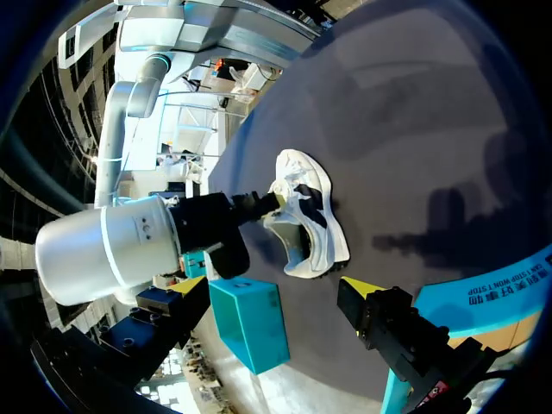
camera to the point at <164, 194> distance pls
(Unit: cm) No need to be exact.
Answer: Close to 370 centimeters.
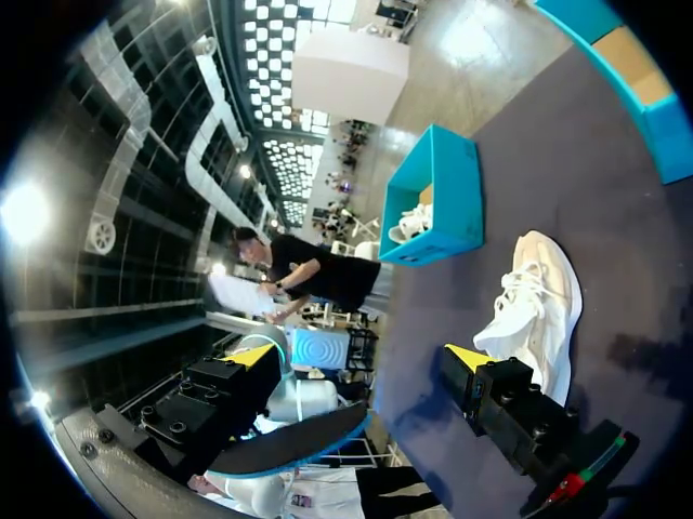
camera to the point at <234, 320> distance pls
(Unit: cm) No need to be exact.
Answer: Close to 616 centimeters.
